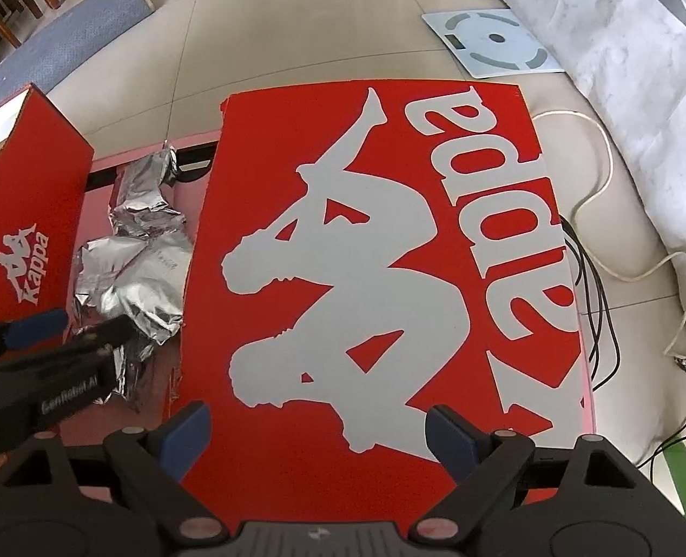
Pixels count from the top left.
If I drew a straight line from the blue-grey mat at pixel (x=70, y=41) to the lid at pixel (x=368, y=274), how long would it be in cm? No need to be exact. 125
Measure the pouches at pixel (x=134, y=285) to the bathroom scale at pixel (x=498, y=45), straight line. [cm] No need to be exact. 86
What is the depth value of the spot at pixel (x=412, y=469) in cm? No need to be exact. 19
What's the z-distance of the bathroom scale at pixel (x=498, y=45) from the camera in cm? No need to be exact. 73
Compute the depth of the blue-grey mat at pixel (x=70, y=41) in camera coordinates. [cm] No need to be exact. 85
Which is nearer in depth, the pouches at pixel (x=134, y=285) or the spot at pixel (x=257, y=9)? pouches at pixel (x=134, y=285)
